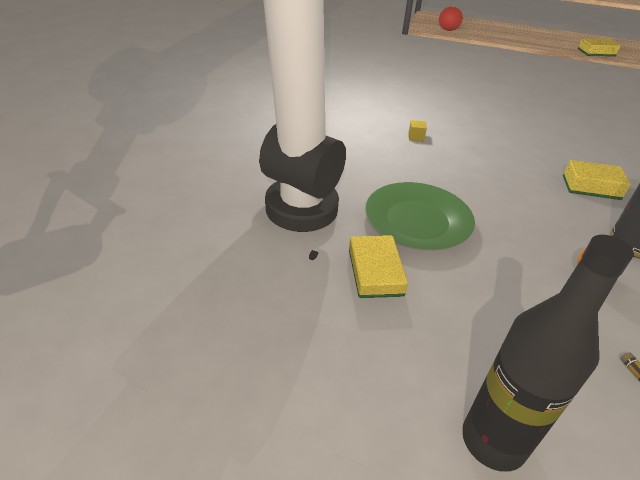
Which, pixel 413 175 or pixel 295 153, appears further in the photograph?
pixel 413 175

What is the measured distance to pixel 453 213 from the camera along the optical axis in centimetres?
86.4

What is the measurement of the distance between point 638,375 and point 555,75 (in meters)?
1.100

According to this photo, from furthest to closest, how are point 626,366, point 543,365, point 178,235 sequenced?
point 178,235, point 626,366, point 543,365

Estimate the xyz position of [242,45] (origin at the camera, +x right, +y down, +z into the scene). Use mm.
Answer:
(-246, -616, 1494)

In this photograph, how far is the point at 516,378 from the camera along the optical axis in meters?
0.434

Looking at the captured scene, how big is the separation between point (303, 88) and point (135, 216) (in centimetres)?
38.5

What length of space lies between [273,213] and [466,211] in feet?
1.148

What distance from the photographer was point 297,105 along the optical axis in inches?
26.58

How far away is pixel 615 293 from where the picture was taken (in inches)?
29.20

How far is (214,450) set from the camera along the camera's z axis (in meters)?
0.526

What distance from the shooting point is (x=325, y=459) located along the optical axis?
0.524 m

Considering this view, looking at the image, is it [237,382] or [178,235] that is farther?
[178,235]

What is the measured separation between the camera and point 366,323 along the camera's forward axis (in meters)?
0.672

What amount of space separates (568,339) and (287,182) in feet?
1.634

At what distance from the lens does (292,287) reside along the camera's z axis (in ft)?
2.355

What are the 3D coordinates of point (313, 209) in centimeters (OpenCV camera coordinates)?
(-1.1, -5.2, 81.0)

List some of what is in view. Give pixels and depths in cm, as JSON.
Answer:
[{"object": "sponge", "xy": [596, 180], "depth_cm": 92.1}]
